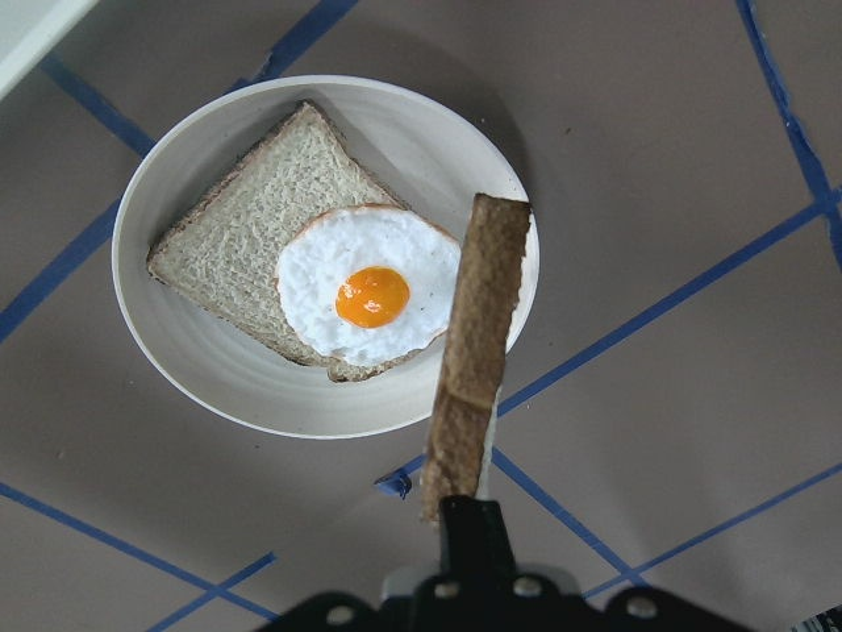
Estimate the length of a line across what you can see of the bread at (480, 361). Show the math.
True size: about 1.7 cm
Opposite edges: (444, 355), (504, 366)
Size in the image = sqrt((504 - 444)^2 + (366 - 355)^2) = 61 px
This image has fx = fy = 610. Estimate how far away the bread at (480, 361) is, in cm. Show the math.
Depth = focal length * true size / size in the image = 610 * 1.7 / 61 = 17.0 cm
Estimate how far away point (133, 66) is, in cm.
25.0
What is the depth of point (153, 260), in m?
0.272
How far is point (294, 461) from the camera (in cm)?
39.4
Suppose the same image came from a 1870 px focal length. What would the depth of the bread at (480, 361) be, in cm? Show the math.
Depth = focal length * true size / size in the image = 1870 * 1.7 / 61 = 52.1 cm
